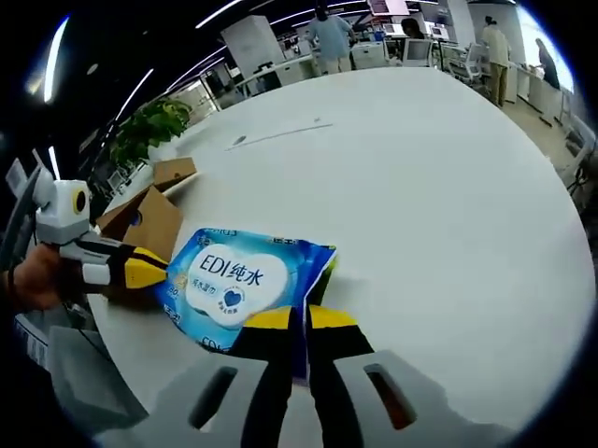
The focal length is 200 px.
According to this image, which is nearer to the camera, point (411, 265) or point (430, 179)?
point (411, 265)

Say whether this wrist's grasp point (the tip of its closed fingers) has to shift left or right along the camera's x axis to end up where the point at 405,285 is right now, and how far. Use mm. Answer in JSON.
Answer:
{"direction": "right", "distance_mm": 76}

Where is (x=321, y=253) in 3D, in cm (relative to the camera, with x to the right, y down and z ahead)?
(1.7, 2.4, 14.8)

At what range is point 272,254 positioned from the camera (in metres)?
0.163

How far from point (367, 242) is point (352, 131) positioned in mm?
226

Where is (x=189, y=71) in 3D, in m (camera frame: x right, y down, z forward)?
(-3.208, -4.364, 3.790)

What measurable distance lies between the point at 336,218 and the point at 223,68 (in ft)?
19.632

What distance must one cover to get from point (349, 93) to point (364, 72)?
0.327 metres

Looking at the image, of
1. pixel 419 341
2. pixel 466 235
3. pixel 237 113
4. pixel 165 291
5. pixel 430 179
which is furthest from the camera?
pixel 237 113

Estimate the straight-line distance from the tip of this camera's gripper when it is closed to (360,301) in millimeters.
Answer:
44

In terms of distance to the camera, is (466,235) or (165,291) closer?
(466,235)

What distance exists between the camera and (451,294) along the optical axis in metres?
0.118

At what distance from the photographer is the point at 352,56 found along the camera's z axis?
1.781 metres

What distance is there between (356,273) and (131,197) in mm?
1022

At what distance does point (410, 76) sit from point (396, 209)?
0.635 metres

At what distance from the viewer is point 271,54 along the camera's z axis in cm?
346.3

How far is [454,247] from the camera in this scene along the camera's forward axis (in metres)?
0.140

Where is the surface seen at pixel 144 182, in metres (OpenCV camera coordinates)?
(-0.743, -0.187, 0.716)

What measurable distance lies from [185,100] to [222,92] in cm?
123.6

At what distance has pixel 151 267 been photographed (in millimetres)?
157

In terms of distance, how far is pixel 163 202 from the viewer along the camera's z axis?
283 mm

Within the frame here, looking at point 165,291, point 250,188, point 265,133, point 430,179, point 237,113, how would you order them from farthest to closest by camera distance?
point 237,113 > point 265,133 > point 250,188 > point 430,179 > point 165,291

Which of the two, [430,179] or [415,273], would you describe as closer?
[415,273]

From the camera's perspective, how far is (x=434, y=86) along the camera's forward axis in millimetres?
370

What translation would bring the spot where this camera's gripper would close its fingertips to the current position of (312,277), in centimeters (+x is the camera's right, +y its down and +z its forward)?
(-0.2, -1.5, 1.0)

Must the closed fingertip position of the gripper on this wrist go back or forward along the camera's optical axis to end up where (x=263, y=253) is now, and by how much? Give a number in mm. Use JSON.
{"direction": "forward", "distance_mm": 39}

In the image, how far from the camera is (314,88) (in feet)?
1.967
